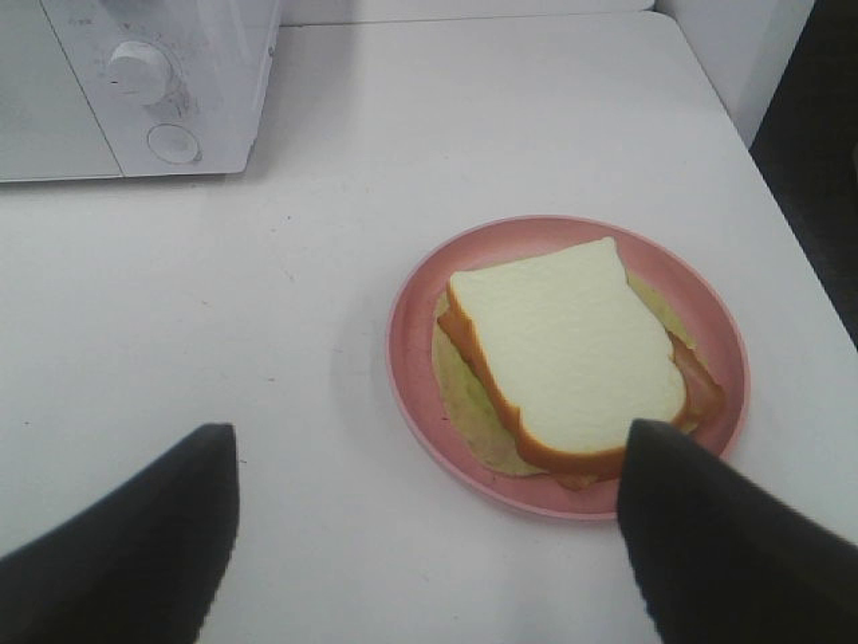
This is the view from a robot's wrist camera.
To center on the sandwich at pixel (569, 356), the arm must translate right.
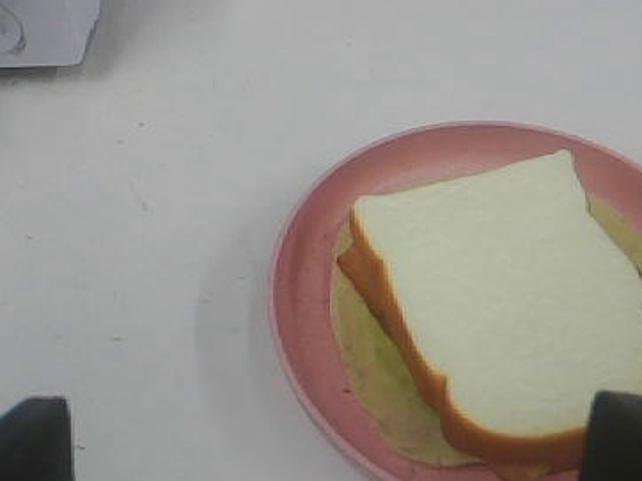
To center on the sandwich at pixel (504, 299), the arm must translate right.
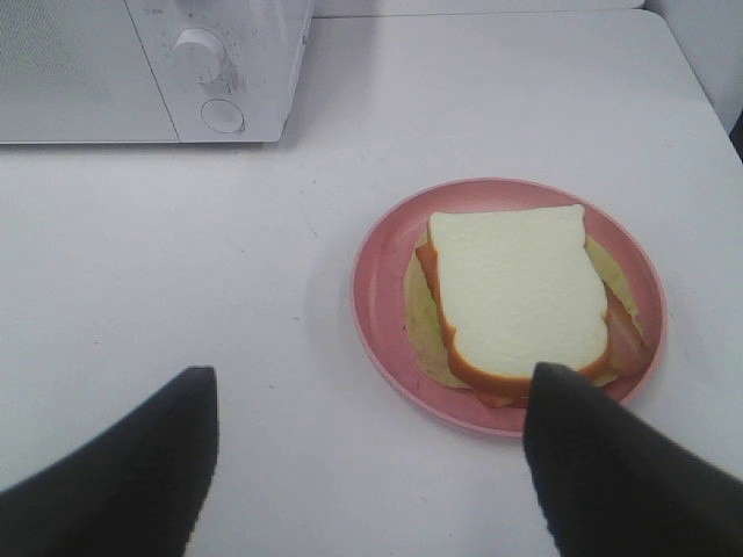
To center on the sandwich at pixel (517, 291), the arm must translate right.
